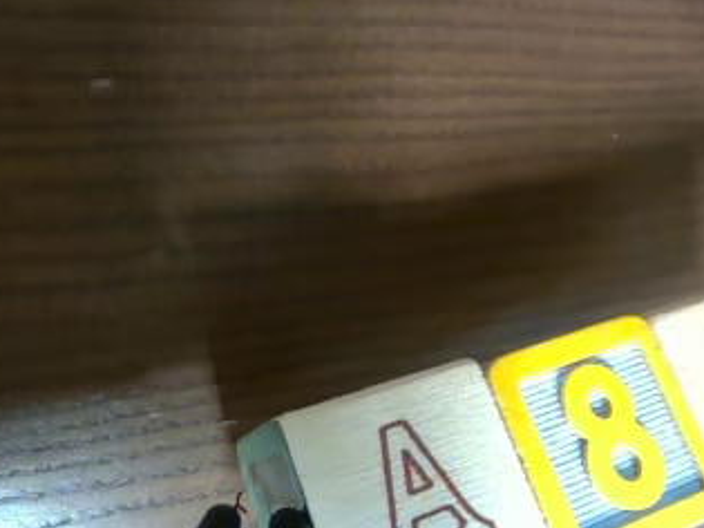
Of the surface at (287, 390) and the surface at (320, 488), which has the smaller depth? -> It looks like the surface at (320, 488) is nearer.
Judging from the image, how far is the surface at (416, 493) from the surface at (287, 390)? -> Estimated: 0.040 m.
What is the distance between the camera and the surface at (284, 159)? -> Roughly 0.119 m.
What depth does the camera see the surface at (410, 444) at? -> I'd estimate 0.094 m.
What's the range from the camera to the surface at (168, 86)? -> Maybe 0.107 m.
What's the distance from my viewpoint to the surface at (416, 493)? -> Approximately 0.092 m.
